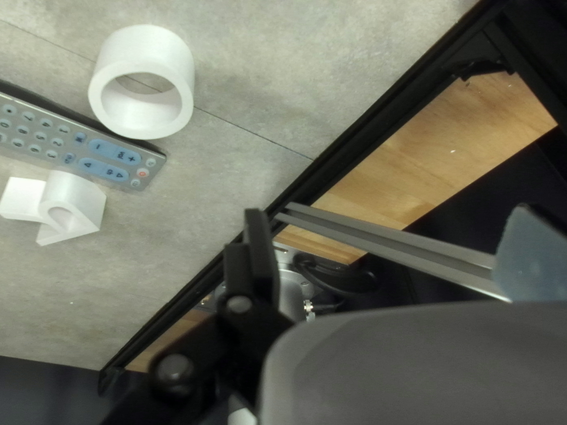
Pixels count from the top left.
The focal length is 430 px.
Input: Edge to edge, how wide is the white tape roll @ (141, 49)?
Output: Something like 0.061 m.
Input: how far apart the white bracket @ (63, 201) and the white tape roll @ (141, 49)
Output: Roughly 0.151 m in a straight line.
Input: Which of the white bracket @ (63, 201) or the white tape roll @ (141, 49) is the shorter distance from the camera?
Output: The white tape roll sits closer.
